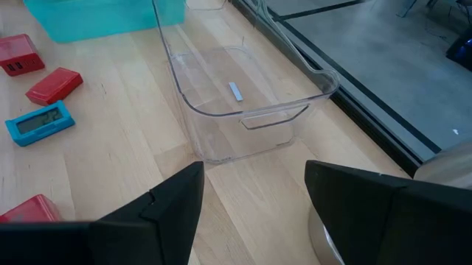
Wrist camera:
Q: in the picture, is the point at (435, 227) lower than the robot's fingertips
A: yes
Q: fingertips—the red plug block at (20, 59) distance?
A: 41.1 cm
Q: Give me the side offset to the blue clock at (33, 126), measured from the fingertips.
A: left 25.7 cm
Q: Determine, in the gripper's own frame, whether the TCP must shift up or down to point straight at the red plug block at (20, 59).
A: up
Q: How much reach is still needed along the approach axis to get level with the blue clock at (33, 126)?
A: 17.7 cm
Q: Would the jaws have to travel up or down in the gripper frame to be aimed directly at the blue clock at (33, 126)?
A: down
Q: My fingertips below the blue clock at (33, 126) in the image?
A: yes
